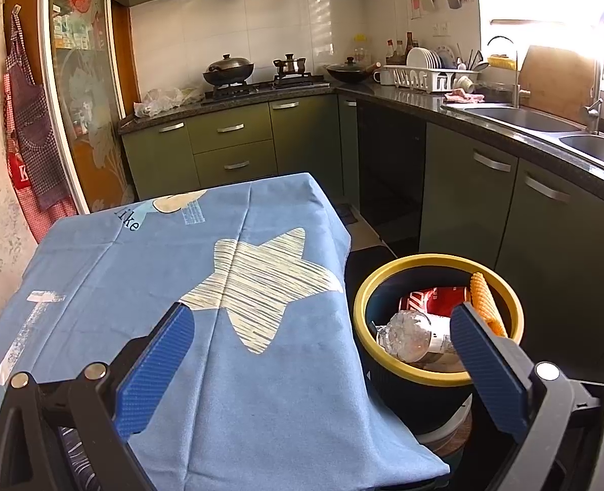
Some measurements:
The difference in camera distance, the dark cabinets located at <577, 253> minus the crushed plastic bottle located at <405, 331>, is 12.1 cm.
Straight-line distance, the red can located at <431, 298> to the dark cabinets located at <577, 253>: 36.5 cm.
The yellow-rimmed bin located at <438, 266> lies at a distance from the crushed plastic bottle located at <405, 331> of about 17.7 cm.
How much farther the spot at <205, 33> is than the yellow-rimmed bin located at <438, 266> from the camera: 122.4 cm.
